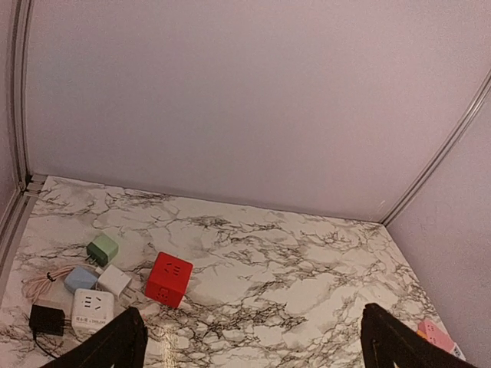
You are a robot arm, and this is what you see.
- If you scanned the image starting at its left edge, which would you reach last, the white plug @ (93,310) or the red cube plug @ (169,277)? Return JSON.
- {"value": "the red cube plug"}
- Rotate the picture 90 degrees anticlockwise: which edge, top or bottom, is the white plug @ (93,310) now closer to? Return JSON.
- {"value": "bottom"}
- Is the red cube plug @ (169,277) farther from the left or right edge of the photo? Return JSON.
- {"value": "right"}
